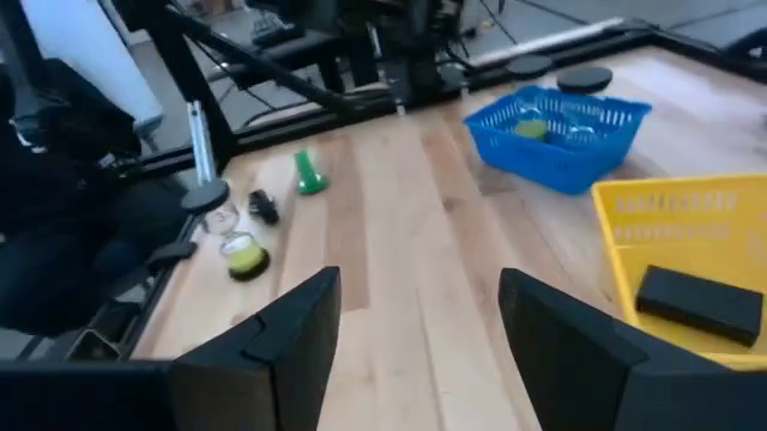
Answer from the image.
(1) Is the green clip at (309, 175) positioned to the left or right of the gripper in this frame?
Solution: left
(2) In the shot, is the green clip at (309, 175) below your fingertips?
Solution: no
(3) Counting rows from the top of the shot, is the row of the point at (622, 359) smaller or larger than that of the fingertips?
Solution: larger
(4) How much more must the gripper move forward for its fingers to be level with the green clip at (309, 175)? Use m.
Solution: 0.404
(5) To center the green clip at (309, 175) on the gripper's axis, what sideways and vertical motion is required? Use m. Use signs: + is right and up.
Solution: -0.109, -0.071
